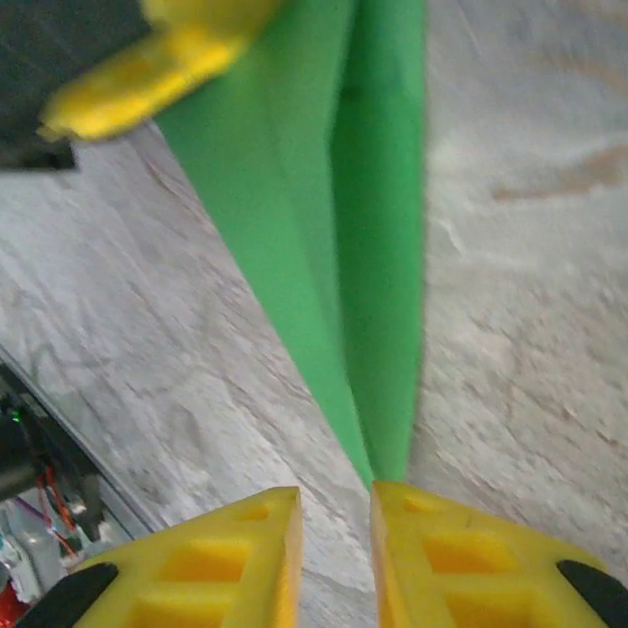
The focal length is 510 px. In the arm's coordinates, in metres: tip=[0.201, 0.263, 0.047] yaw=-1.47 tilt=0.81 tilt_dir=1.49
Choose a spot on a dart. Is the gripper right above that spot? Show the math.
Dart: at (364, 236)
Where the gripper would land: (445, 434)
Gap right in the picture ≈ -0.022 m
Gap up in the picture ≈ 0.043 m
Picture right, in the arm's axes = (cos(yaw), sin(yaw)) = (cos(-1.47), sin(-1.47)) = (0.101, -0.995)
Picture up, in the arm's axes = (-sin(yaw), cos(yaw)) = (0.995, 0.101)
Move = gap right · picture right + gap up · picture up = -0.022 · (0.101, -0.995) + 0.043 · (0.995, 0.101) = (0.041, 0.026) m
Target = tip + move = (0.201, 0.263) + (0.041, 0.026) = (0.242, 0.289) m
Length of the move = √(0.041² + 0.026²) = 0.049 m
Lined up (within 0.02 m)? 0.049 ≥ 0.02, so no
